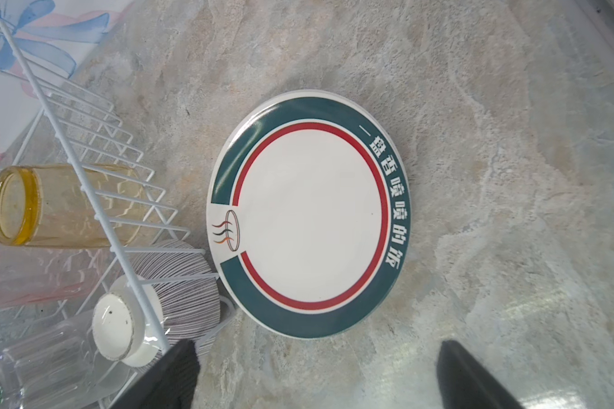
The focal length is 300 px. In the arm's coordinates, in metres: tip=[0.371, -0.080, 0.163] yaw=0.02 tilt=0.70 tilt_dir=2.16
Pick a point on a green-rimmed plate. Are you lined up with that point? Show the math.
Green-rimmed plate: pixel (308, 197)
Where the gripper would land if lowered vertically: (390, 279)
Offset right in the image ≈ -0.067 m
Offset up in the image ≈ 0.055 m
Image right, in the arm's axes = (cos(yaw), sin(yaw)) = (cos(0.02), sin(0.02)) = (1.000, 0.020)
Image up, in the arm's axes = (-sin(yaw), cos(yaw)) = (-0.020, 1.000)
Move = offset right · image right + offset up · image up = -0.067 · (1.000, 0.020) + 0.055 · (-0.020, 1.000) = (-0.068, 0.054) m
Target = tip + move = (0.371, -0.080) + (-0.068, 0.054) = (0.303, -0.026) m
Length of the move = √((-0.068)² + 0.054²) = 0.087 m
Lined up (within 0.02 m)? 0.087 ≥ 0.02, so no
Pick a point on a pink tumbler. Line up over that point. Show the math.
Pink tumbler: pixel (3, 276)
Where the gripper would land if lowered vertically: (390, 279)
Offset right in the image ≈ -0.328 m
Offset up in the image ≈ -0.007 m
Image right, in the arm's axes = (cos(yaw), sin(yaw)) = (cos(0.02), sin(0.02)) = (1.000, 0.020)
Image up, in the arm's axes = (-sin(yaw), cos(yaw)) = (-0.020, 1.000)
Move = offset right · image right + offset up · image up = -0.328 · (1.000, 0.020) + (-0.007) · (-0.020, 1.000) = (-0.328, -0.014) m
Target = tip + move = (0.371, -0.080) + (-0.328, -0.014) = (0.043, -0.094) m
Length of the move = √((-0.328)² + (-0.014)²) = 0.328 m
Already lined up (within 0.02 m)? 0.328 ≥ 0.02, so no
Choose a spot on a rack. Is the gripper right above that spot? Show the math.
Rack: pixel (79, 112)
Where the gripper would land if lowered vertically: (390, 279)
Offset right in the image ≈ -0.388 m
Offset up in the image ≈ 0.167 m
Image right, in the arm's axes = (cos(yaw), sin(yaw)) = (cos(0.02), sin(0.02)) = (1.000, 0.020)
Image up, in the arm's axes = (-sin(yaw), cos(yaw)) = (-0.020, 1.000)
Move = offset right · image right + offset up · image up = -0.388 · (1.000, 0.020) + 0.167 · (-0.020, 1.000) = (-0.391, 0.159) m
Target = tip + move = (0.371, -0.080) + (-0.391, 0.159) = (-0.020, 0.079) m
Length of the move = √((-0.391)² + 0.159²) = 0.422 m
Lined up (within 0.02 m)? 0.422 ≥ 0.02, so no
